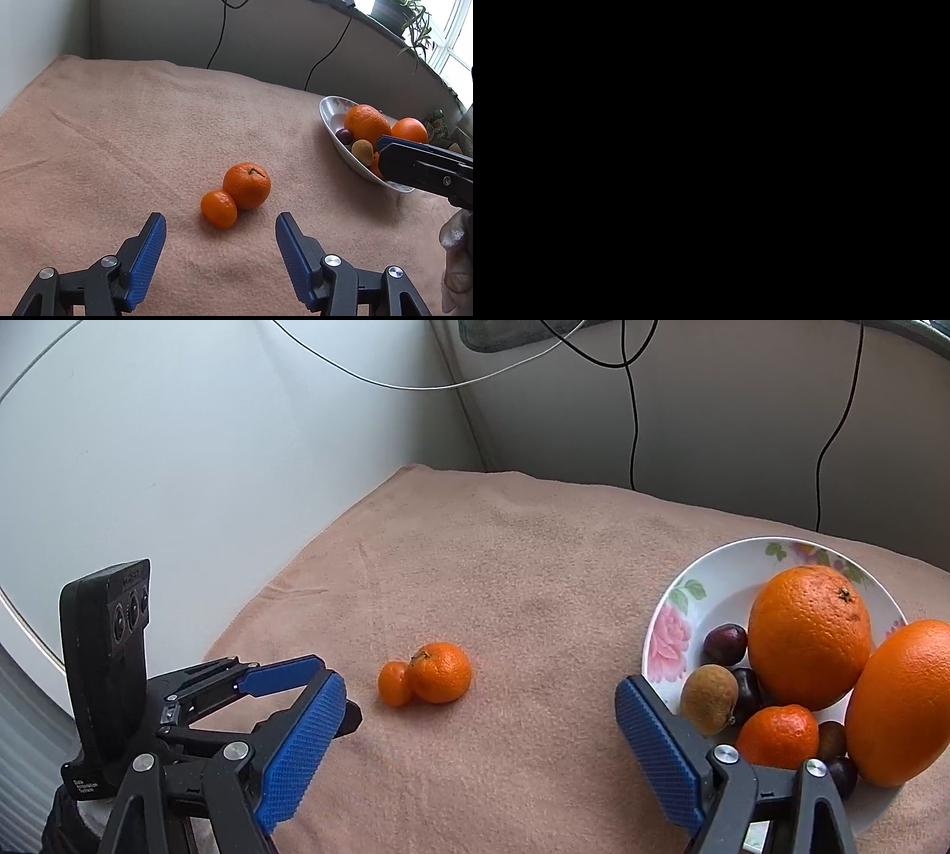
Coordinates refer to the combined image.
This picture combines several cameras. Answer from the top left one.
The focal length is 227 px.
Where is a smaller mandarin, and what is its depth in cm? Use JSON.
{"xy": [219, 209], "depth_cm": 15.3}
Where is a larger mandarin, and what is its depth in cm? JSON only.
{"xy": [247, 185], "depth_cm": 16.2}
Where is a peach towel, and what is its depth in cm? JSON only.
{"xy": [96, 149], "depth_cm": 17.7}
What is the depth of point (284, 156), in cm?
23.0
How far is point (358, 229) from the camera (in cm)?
18.4
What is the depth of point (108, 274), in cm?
6.6
